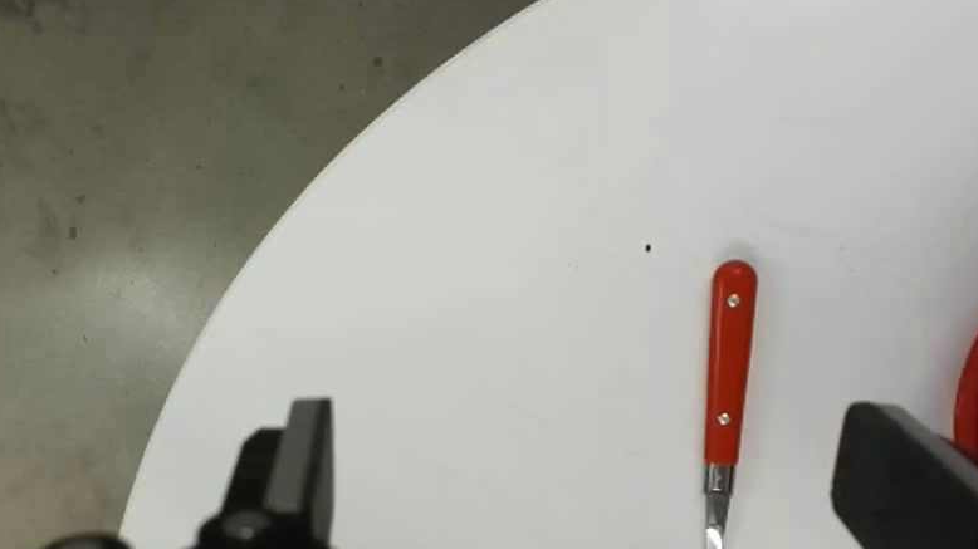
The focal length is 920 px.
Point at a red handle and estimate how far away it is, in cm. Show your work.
Location: (734, 275)
Edge pixels: (720, 464), (737, 260)
Apparent size = sqrt((737 - 720)**2 + (464 - 260)**2) = 205 px
Real size ~ 8.9 cm
Distance = focal length * real size / apparent size = 920 * 8.9 / 205 = 39.9 cm
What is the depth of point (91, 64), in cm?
137.5
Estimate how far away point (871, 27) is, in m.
0.372
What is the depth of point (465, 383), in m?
0.444
